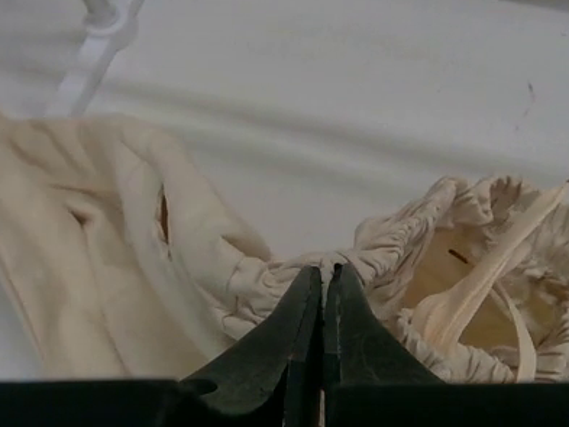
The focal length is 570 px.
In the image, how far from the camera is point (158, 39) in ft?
2.31

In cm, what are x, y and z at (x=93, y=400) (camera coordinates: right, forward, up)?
(-1.1, 3.5, -1.1)

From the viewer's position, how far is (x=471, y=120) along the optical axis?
57.3 centimetres

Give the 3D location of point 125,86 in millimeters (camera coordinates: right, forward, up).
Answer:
(-182, 683, 148)

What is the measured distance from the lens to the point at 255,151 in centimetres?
60.9

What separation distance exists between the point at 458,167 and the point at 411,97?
3.84 inches

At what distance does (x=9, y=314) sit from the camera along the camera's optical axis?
1.911 feet

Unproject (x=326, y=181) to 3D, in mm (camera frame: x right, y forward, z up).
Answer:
(43, 576, 32)

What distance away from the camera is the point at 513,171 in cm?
53.9

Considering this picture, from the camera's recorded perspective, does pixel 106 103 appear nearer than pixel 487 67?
No

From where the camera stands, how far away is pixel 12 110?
0.70 meters

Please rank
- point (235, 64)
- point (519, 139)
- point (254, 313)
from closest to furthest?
point (254, 313)
point (519, 139)
point (235, 64)

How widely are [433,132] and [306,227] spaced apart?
0.540 feet

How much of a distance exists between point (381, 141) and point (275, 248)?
0.508ft

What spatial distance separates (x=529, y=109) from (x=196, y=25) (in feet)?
1.32

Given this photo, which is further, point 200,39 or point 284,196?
point 200,39

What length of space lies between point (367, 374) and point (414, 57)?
1.947 feet

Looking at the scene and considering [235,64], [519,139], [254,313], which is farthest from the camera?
[235,64]

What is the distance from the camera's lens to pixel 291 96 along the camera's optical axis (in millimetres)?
631

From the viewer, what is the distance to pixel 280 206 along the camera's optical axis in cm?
57.4

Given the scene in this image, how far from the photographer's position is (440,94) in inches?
23.37

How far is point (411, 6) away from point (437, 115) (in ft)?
0.52
